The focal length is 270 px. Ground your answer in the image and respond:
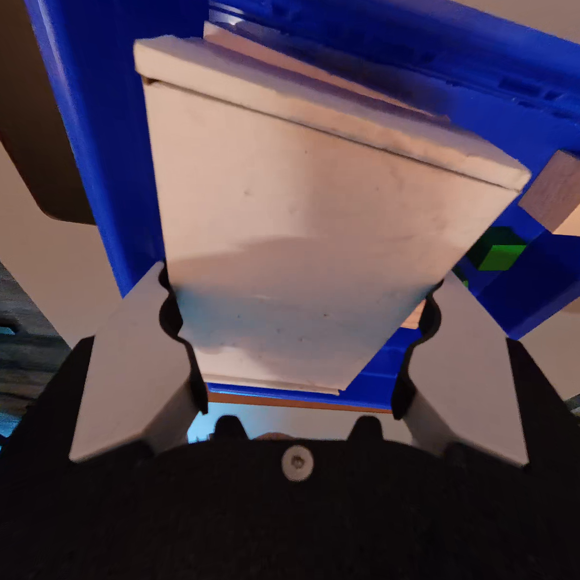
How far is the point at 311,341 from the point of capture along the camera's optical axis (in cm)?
13.5

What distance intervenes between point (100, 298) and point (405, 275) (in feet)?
0.995

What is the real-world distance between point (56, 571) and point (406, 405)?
0.235 feet

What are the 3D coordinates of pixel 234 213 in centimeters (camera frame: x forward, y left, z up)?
(8.6, 1.7, 2.5)

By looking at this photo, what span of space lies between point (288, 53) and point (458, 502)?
0.173 meters

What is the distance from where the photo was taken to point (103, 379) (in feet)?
0.238

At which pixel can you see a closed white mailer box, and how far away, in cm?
[308,186], 7.8 cm

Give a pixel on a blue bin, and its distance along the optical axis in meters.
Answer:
(95,135), 0.080 meters

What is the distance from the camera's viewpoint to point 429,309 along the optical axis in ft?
0.315

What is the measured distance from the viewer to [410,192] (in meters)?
0.077

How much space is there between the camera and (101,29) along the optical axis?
0.071 meters

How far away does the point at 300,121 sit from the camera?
0.217 ft

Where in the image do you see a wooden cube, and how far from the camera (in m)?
[566, 190], 0.155 m

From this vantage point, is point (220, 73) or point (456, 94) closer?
point (220, 73)

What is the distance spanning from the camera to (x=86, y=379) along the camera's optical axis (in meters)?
0.072

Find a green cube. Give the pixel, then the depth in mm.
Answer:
(497, 253), 192 mm

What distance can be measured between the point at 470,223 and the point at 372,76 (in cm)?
11.1

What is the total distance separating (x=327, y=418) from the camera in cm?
45.7

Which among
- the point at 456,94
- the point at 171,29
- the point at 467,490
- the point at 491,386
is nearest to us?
the point at 467,490

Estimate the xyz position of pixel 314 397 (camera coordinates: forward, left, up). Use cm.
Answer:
(20.8, -2.0, -8.2)

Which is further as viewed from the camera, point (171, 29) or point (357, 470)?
point (171, 29)
